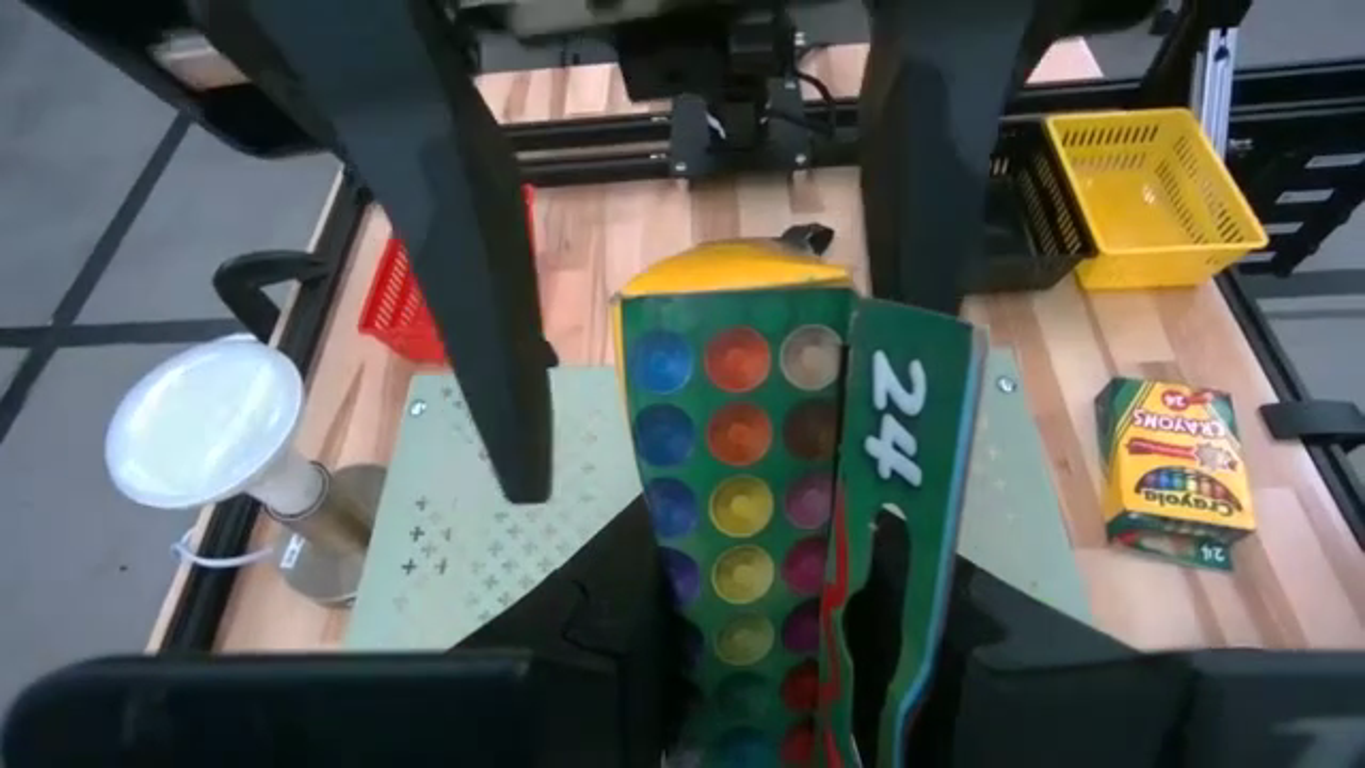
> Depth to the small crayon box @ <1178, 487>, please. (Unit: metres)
The small crayon box @ <1178, 487> sits about 0.417 m away.
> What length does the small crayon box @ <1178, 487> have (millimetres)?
Best guess, 113 mm.
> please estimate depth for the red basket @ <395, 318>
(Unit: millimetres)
Looks like 544 mm.
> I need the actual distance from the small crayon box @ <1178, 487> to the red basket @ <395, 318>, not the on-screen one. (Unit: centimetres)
55.7 cm or so.
